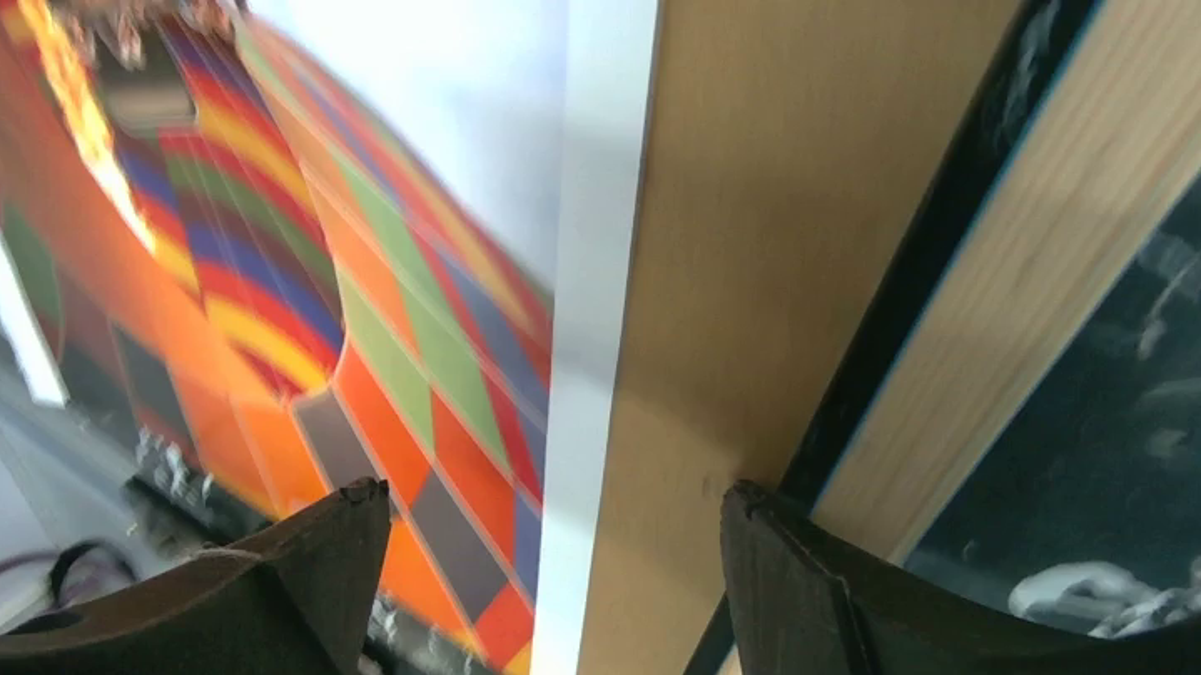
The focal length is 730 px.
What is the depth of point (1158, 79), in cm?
8.5
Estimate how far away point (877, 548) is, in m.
0.146
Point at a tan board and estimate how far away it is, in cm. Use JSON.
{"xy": [1173, 65], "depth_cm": 8.4}
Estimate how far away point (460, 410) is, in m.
0.194
